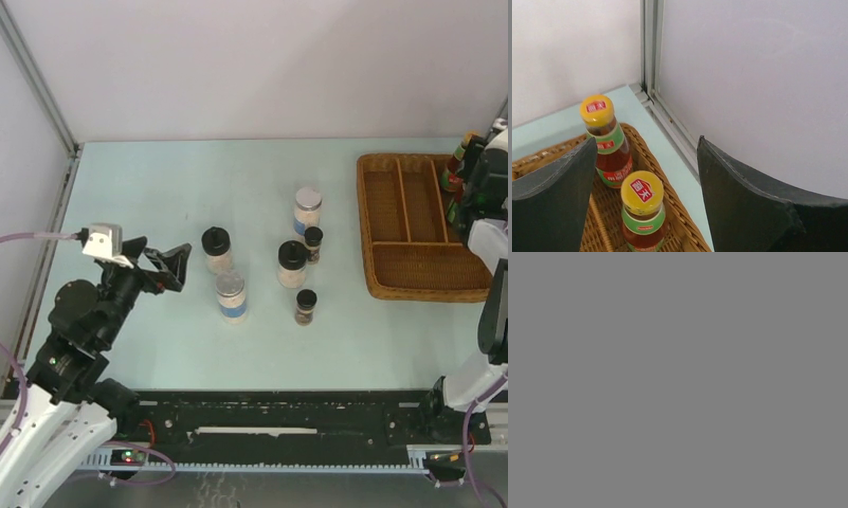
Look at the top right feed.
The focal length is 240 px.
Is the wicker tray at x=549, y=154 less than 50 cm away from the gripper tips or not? Yes
